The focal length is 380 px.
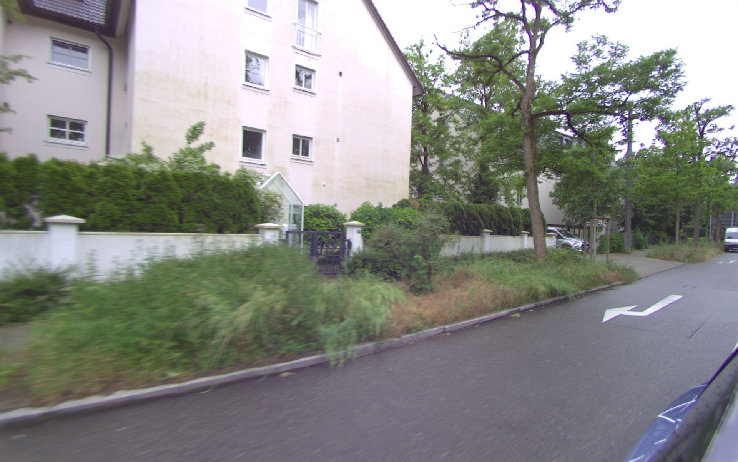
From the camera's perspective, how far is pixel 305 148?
17.5m

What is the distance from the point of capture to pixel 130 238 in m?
7.16

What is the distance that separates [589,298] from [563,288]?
93 cm

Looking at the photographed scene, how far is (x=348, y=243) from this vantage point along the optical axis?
11124 millimetres

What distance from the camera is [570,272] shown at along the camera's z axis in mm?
9553

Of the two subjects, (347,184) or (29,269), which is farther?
(347,184)

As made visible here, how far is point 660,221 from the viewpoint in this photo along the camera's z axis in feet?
132

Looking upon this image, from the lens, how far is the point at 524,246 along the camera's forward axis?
61.7 feet

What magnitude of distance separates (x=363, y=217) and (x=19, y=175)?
24.7ft

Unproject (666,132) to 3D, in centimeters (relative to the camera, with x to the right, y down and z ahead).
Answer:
(1981, -593, 2498)

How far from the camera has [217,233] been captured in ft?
27.3

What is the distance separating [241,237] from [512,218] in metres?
13.4

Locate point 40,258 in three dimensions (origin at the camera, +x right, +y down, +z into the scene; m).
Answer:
(-5.31, 0.51, 6.27)

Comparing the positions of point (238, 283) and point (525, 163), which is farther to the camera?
point (525, 163)

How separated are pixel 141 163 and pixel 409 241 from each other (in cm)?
582

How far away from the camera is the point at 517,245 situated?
723 inches

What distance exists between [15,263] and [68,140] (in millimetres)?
10097

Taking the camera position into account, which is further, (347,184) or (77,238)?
(347,184)

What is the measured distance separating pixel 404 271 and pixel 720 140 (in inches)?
1482

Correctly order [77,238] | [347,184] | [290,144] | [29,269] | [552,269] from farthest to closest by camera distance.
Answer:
[290,144], [347,184], [552,269], [77,238], [29,269]

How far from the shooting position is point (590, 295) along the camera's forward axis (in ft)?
30.9

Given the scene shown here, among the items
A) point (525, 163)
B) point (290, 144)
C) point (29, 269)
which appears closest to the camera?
point (29, 269)

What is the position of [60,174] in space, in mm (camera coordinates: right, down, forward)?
(-5438, -887, 6846)
